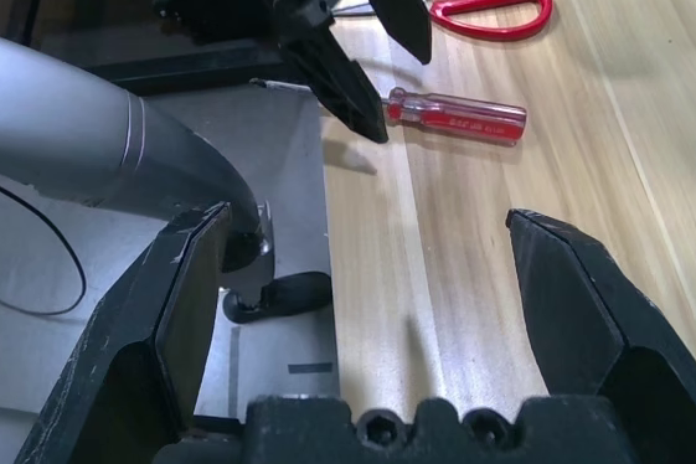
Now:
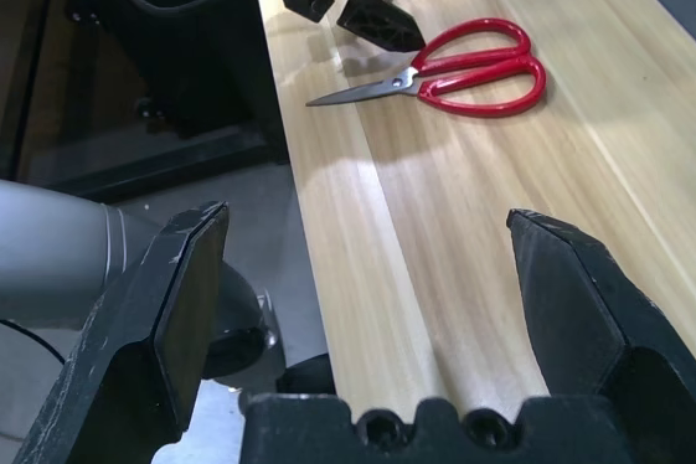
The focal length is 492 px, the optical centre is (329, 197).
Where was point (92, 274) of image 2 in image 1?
[111, 155]
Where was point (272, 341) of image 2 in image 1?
[265, 249]
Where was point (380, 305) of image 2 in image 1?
[379, 216]
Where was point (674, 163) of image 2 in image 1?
[677, 127]
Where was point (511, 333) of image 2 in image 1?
[494, 257]
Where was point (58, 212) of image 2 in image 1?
[83, 90]
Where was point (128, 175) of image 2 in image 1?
[139, 72]
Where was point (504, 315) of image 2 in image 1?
[491, 241]
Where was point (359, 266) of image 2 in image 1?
[365, 178]
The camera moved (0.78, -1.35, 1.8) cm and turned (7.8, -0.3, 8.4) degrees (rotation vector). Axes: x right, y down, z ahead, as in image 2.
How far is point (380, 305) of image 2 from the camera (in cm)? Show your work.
Same point in image 1: (379, 216)
Lens distortion: small
Without the rotation = (379, 216) rotated by (-7.8, 0.3, -8.4) degrees = (390, 276)
Disparity in y = 276 − 305 = -29 px
Pixels from centre = 276 − 197 = 79 px
Depth = (focal length × move down − pixels from centre × move ahead) ÷ disparity = (492 × (-1.35) − 79 × 1.8) ÷ (-29) = (-664.2 − 142.2) ÷ (-29) = -806.4 ÷ (-29) = 27.8 cm
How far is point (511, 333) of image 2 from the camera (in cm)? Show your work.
Same point in image 1: (494, 257)
Lens distortion: small
Without the rotation = (494, 257) rotated by (-7.8, 0.3, -8.4) degrees = (513, 301)
Disparity in y = 301 − 333 = -32 px
Pixels from centre = 301 − 197 = 104 px
Depth = (focal length × move down − pixels from centre × move ahead) ÷ disparity = (492 × (-1.35) − 104 × 1.8) ÷ (-32) = (-664.2 − 187.2) ÷ (-32) = -851.4 ÷ (-32) = 26.6 cm
